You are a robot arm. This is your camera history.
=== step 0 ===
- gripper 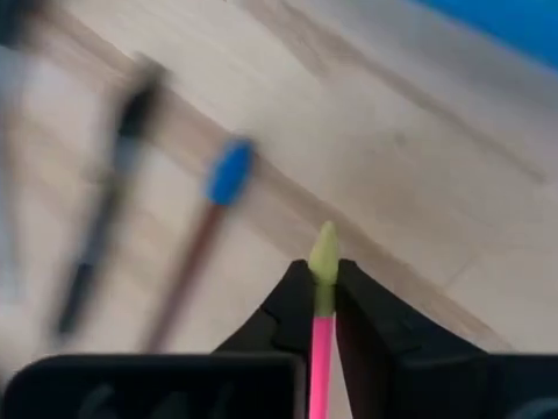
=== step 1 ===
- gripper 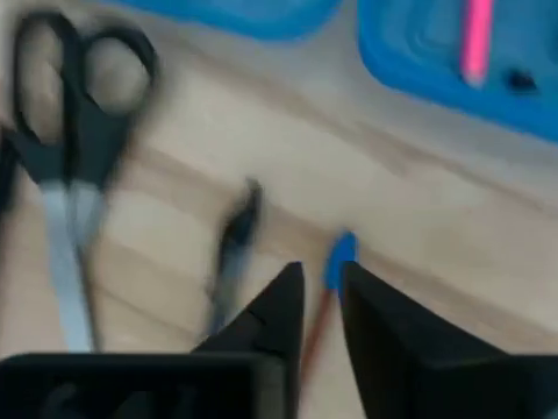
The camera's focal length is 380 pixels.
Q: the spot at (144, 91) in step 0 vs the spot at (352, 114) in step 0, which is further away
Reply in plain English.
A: The spot at (144, 91) in step 0, by depth.
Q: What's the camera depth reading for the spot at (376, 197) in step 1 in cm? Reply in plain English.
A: Roughly 15.7 cm.
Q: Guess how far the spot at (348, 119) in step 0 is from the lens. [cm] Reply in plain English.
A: The depth is 12.0 cm.
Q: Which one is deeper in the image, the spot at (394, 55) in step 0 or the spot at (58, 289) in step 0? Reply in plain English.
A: The spot at (58, 289) in step 0 is further away.
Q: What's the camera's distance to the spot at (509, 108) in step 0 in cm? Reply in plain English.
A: 10.5 cm, roughly.
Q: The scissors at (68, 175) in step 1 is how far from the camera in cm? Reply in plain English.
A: That's 15.6 cm.
